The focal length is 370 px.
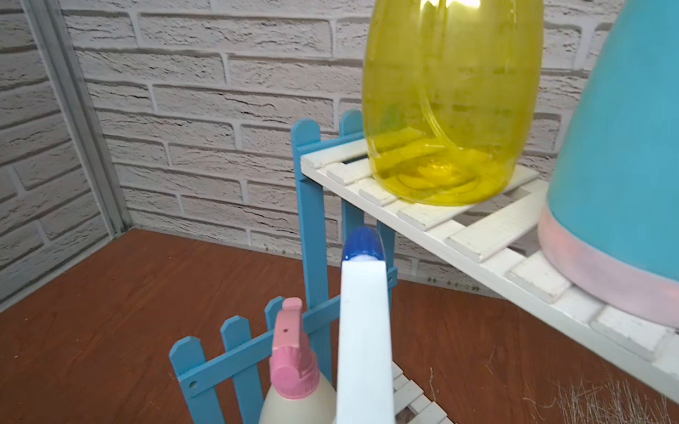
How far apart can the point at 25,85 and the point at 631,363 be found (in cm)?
82.7

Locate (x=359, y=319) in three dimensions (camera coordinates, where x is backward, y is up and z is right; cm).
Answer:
(-10.6, -3.0, 0.6)

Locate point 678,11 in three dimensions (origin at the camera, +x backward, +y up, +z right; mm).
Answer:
(-95, 49, 90)

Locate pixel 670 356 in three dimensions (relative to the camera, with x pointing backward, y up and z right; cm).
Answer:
(-10.5, -4.2, 10.4)

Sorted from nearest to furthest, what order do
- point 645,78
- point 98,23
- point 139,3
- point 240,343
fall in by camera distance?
point 645,78, point 240,343, point 139,3, point 98,23

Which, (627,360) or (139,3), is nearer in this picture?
(627,360)

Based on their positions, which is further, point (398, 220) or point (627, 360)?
point (398, 220)

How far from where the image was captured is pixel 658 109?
0.099 m

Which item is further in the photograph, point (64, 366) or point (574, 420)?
point (64, 366)

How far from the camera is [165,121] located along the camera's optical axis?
67.9cm

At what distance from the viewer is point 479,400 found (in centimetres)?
40.2

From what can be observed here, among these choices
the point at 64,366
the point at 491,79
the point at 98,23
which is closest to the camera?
the point at 491,79

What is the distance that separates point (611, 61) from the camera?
11.3 cm

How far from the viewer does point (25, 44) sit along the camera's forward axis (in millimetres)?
640

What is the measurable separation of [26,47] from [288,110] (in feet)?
1.384

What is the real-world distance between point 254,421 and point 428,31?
0.322m

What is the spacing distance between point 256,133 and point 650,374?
1.948ft

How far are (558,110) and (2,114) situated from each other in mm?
803

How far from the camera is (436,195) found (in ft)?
0.614

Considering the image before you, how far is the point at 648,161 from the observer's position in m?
0.102

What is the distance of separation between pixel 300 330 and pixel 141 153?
629mm

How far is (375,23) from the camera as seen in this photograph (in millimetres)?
179

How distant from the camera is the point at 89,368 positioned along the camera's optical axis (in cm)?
48.1
